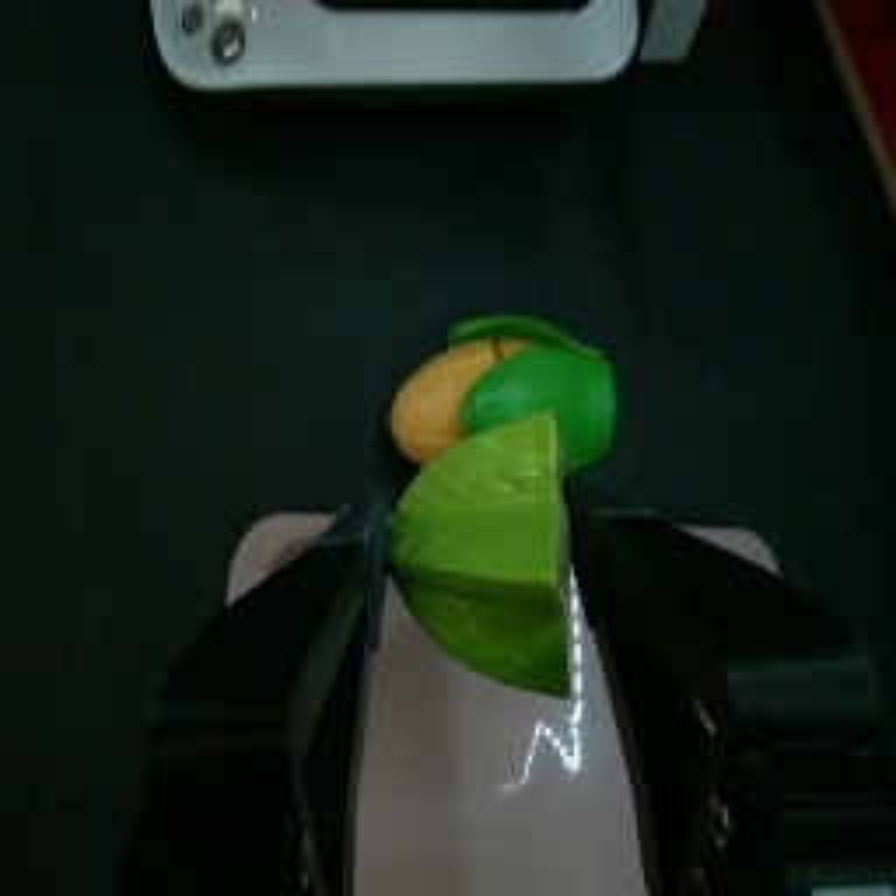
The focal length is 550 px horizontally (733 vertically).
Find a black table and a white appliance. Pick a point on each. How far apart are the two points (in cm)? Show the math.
Black table: at (211, 316), depth ≈ 20.0 cm
White appliance: at (404, 33), depth ≈ 18.5 cm
Gap across the image ≈ 10.0 cm
Depth gap = 20.0 - 18.5 = 1.5 cm
Straight-line distance = sqrt(gap across the image^2 + depth gap^2) = sqrt(10.0^2 + 1.5^2) = 10.1 cm
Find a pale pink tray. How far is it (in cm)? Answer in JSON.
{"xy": [530, 789], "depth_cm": 19.6}
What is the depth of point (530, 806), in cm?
19.5
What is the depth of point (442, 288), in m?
0.215
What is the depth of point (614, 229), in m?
0.230
